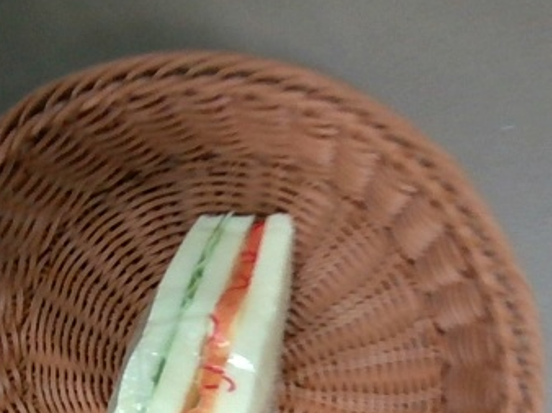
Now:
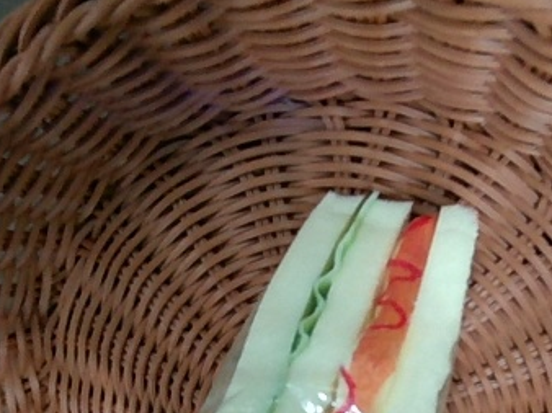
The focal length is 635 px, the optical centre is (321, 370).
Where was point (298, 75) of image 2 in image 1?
[173, 145]
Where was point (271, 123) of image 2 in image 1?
[162, 175]
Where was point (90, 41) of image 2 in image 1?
[40, 136]
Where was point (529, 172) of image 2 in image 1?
[329, 190]
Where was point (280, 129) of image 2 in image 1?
[168, 179]
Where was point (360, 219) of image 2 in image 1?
[221, 229]
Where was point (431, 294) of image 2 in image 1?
[263, 267]
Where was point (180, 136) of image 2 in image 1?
[104, 189]
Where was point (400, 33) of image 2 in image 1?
[227, 115]
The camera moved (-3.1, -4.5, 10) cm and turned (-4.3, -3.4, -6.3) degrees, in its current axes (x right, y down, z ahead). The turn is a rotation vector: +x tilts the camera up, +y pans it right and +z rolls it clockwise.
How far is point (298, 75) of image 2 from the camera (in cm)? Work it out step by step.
Match in image 1: (173, 145)
Lens distortion: small
With the camera's turn undone = (173, 145) rotated by (4.3, 3.4, 6.3) degrees = (237, 79)
Disparity in x = 237 - 298 = -61 px
Pixels from centre = 237 - 321 = -84 px
Depth = (focal length · move right - pixels from centre · move ahead) / disparity = (635 · (-3.1) - (-84) · 10) / (-61) = (-1968.5 - (-840)) / (-61) = -1128.5 / (-61) = 18.5 cm
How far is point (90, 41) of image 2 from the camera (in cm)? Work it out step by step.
Match in image 1: (40, 136)
Lens distortion: small
With the camera's turn undone = (40, 136) rotated by (4.3, 3.4, 6.3) degrees = (106, 58)
Disparity in y = 58 - 41 = 17 px
Pixels from centre = 58 - 370 = -312 px
Depth = (focal length · move down - pixels from centre · move ahead) / disparity = (635 · (-4.5) - (-312) · 10) / 17 = (-2857.5 - (-3120)) / 17 = 262.5 / 17 = 15.4 cm
